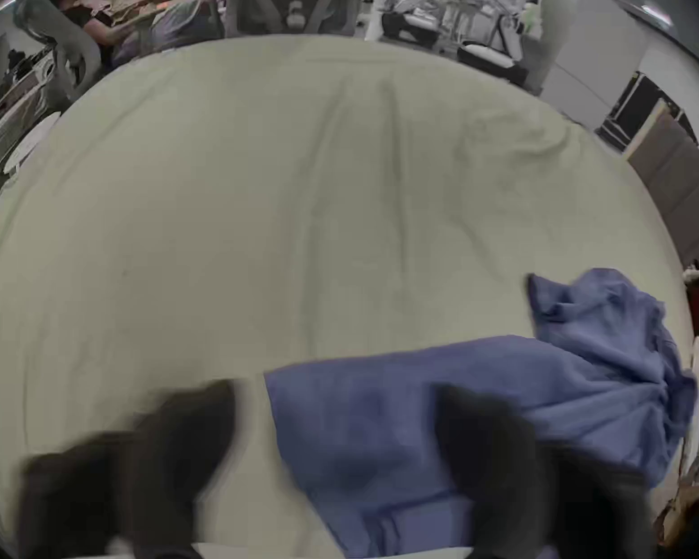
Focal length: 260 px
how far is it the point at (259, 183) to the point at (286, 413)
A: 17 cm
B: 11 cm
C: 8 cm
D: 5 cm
A: 17 cm
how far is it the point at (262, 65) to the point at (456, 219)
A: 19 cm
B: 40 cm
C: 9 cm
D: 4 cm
B: 40 cm
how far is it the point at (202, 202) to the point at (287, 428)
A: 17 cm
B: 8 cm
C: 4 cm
A: 17 cm
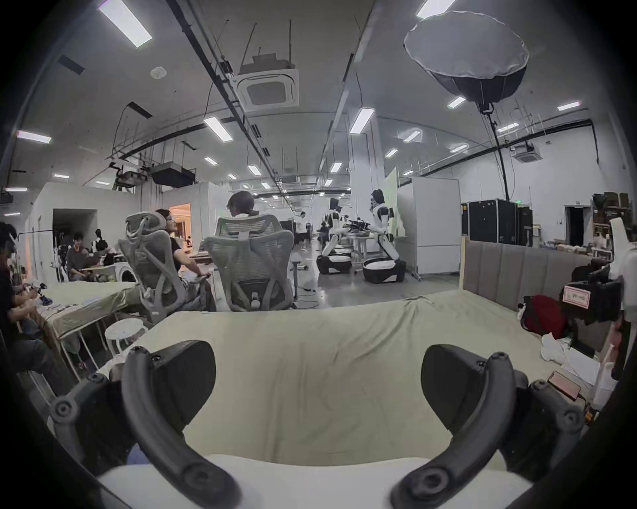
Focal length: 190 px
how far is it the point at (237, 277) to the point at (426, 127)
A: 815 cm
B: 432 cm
A: 815 cm
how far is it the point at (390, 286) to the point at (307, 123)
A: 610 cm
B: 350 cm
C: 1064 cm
A: 610 cm
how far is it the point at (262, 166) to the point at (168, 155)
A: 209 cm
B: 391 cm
B: 391 cm
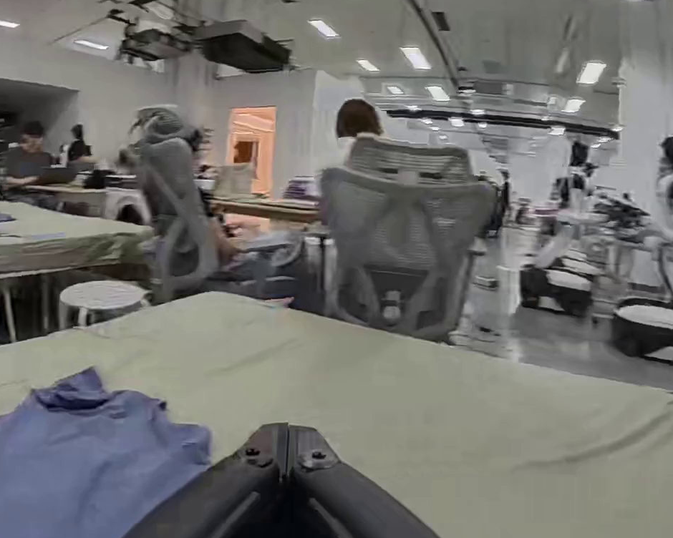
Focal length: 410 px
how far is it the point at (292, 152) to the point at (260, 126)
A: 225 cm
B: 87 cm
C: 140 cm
B: 87 cm
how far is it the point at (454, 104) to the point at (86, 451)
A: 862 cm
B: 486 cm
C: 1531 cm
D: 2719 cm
A: 862 cm
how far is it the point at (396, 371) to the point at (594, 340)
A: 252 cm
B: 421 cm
A: 252 cm
